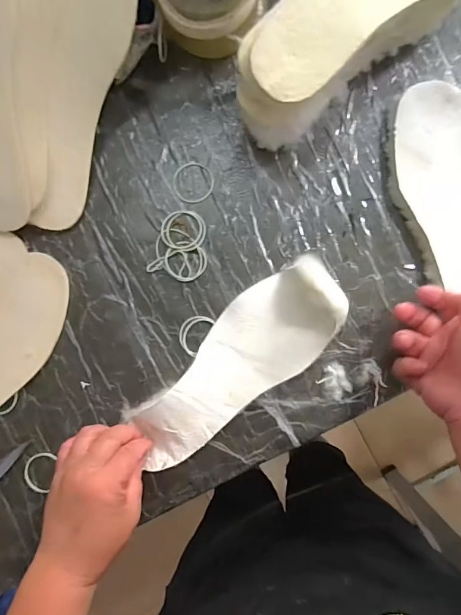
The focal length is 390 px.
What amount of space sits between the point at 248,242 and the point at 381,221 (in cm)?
13.5

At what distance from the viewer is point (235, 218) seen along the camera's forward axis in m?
0.412

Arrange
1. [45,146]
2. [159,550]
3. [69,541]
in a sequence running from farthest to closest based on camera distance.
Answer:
[159,550] > [45,146] > [69,541]

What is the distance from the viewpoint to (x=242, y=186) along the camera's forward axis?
0.411 m

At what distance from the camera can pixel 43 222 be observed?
0.402 metres

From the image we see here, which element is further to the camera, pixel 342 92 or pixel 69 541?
pixel 342 92

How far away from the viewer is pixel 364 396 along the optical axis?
39.5 cm

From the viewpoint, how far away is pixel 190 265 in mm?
410

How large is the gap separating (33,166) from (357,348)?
366 millimetres

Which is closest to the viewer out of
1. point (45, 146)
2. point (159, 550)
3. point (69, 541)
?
point (69, 541)

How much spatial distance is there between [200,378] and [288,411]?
3.85 inches

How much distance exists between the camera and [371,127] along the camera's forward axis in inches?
15.75

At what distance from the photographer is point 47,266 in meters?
0.413

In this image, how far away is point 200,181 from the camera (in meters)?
0.412

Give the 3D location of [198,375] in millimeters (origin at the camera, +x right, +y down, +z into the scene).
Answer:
(-32, 68, 385)

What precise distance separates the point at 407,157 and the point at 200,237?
21.5 centimetres

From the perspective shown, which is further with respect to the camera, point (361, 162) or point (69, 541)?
point (361, 162)

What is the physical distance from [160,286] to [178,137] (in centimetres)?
15.4

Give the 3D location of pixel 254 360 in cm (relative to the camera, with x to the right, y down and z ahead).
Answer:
(2.4, 5.4, 39.1)

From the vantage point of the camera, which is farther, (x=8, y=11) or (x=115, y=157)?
(x=115, y=157)

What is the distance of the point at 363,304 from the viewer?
400 millimetres

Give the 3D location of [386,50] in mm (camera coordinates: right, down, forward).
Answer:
(150, -245, 389)

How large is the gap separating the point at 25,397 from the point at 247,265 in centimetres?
27.4
